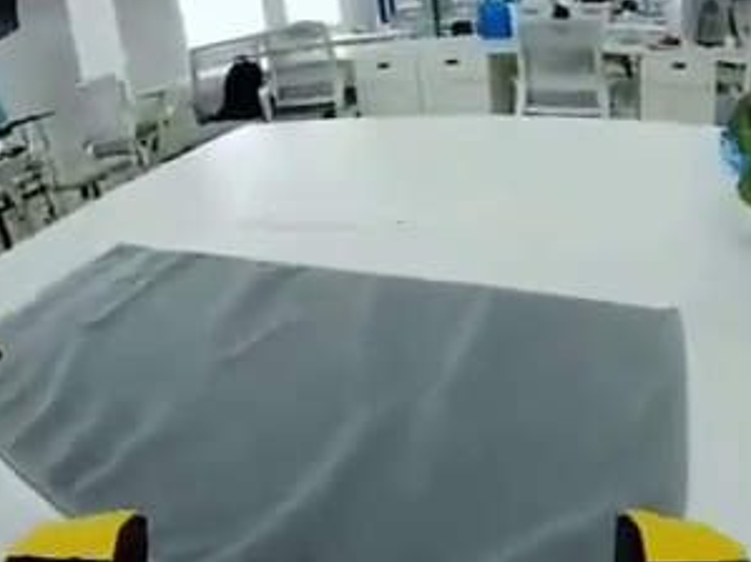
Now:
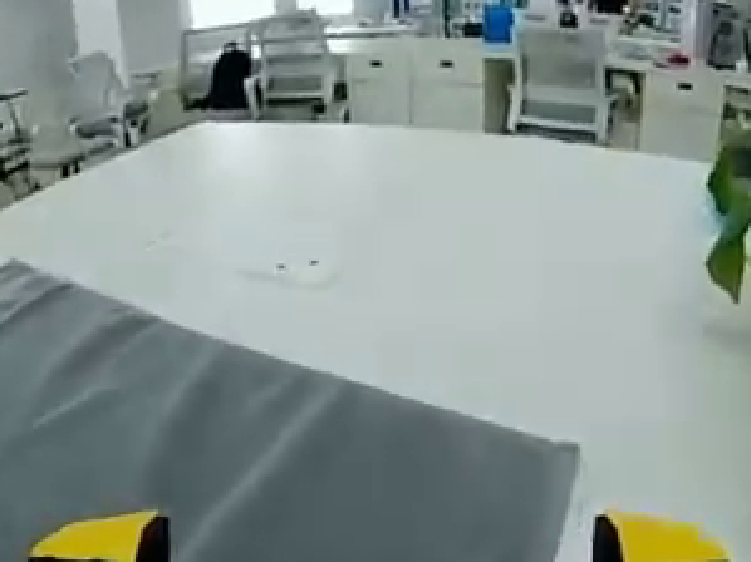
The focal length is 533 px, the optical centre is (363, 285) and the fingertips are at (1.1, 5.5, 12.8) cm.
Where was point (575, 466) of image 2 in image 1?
[681, 322]
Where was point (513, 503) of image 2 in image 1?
[645, 349]
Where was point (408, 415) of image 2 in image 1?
[548, 303]
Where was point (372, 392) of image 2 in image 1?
[516, 292]
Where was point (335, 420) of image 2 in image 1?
[497, 313]
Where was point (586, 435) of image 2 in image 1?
[677, 306]
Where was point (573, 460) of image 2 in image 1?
[678, 319]
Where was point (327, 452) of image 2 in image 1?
[502, 333]
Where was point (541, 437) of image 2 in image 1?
[649, 308]
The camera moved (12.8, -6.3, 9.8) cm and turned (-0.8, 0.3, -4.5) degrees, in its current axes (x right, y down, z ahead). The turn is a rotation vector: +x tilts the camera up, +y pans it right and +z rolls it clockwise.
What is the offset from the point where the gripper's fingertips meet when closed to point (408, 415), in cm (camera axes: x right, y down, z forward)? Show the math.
In image 1: (548, 303)
Lens distortion: too large to triangulate
Depth by eye ≈ 34.3 cm
Right of the camera ≈ 2.9 cm
Down from the camera ≈ 8.6 cm
From the fingertips = (right, down, depth) - fingertips = (2.9, 8.6, 34.3) - (1.1, 5.5, 12.8) = (1.8, 3.1, 21.5) cm
Between the fingers? no
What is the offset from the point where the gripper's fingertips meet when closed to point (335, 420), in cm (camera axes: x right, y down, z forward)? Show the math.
In image 1: (497, 313)
Lens distortion: small
Corrected for the turn = (497, 313) rotated by (0.8, -0.3, 4.5) degrees = (492, 316)
Shift in x = 492 - 335 = 157 px
Pixels from centre = 492 - 363 = 129 px
Depth = (focal length · move right - pixels from centre · move ahead) / shift = (533 · 12.8 - 129 · 9.8) / 157 = (6822.4 - 1264.2) / 157 = 5558.2 / 157 = 35.4 cm
Right of the camera ≈ -2.0 cm
Down from the camera ≈ 9.2 cm
From the fingertips = (right, down, depth) - fingertips = (-2.0, 9.2, 35.4) - (1.1, 5.5, 12.8) = (-3.1, 3.7, 22.6) cm
Between the fingers? no
